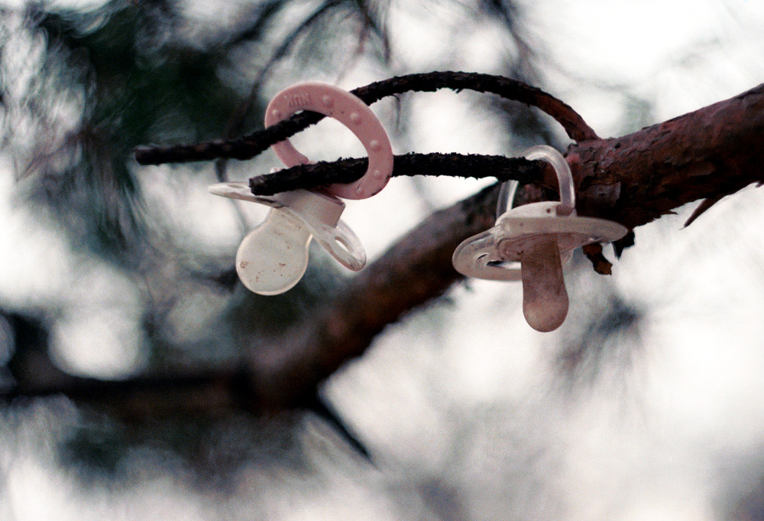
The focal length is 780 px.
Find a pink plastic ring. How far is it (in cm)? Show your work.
Pixel: (346, 117)
Opposite edges: (283, 89), (389, 175)
Apparent size = sqrt((389 - 283)**2 + (175 - 89)**2) = 136 px
Actual size ~ 3.5 cm
Depth = focal length * actual size / apparent size = 780 * 3.5 / 136 = 20.1 cm
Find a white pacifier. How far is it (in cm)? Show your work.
Pixel: (305, 206)
Opposite edges: (265, 294), (352, 95)
Apparent size = sqrt((352 - 265)**2 + (294 - 95)**2) = 217 px
Actual size ~ 6.0 cm
Depth = focal length * actual size / apparent size = 780 * 6.0 / 217 = 21.6 cm
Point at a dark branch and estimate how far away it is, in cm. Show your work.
Pixel: (372, 95)
Opposite edges: (135, 152), (563, 102)
Apparent size = sqrt((563 - 135)**2 + (152 - 102)**2) = 431 px
Actual size ~ 12.1 cm
Depth = focal length * actual size / apparent size = 780 * 12.1 / 431 = 21.9 cm
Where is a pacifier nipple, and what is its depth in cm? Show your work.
Pixel: (543, 286)
Opposite edges: (540, 240), (546, 332)
Apparent size = sqrt((546 - 540)**2 + (332 - 240)**2) = 92 px
Actual size ~ 2.6 cm
Depth = focal length * actual size / apparent size = 780 * 2.6 / 92 = 22.0 cm
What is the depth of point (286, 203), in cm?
21.5
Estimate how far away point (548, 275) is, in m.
0.222
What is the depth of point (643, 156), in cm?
24.2
